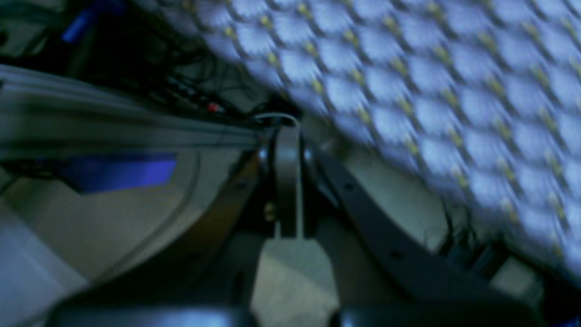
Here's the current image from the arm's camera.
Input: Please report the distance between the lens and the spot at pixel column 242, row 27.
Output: Estimated at 19.3 centimetres.
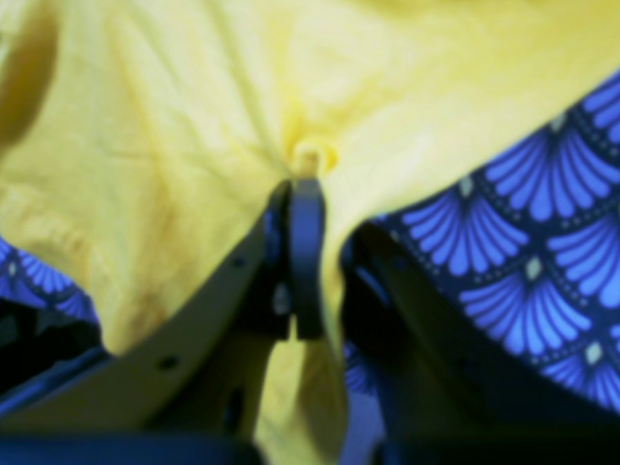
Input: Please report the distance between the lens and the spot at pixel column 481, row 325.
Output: Estimated at 10.6 centimetres.
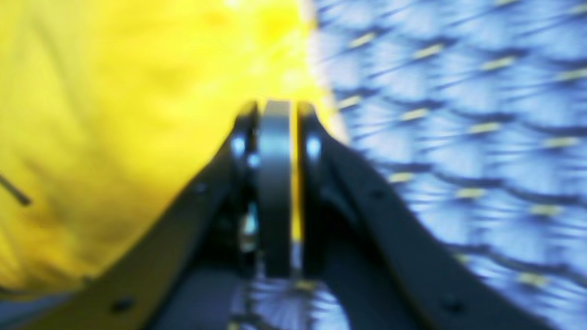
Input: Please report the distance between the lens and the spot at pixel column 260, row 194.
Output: Estimated at 9.4 centimetres.
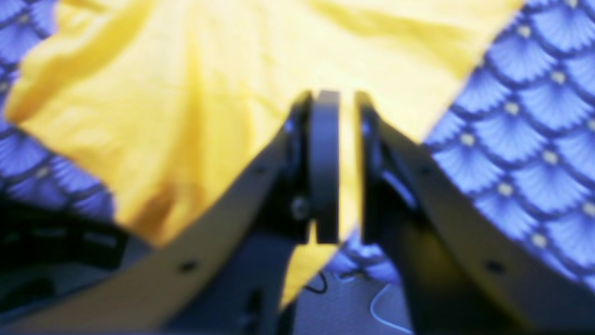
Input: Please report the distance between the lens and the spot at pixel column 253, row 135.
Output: Estimated at 19.1 centimetres.
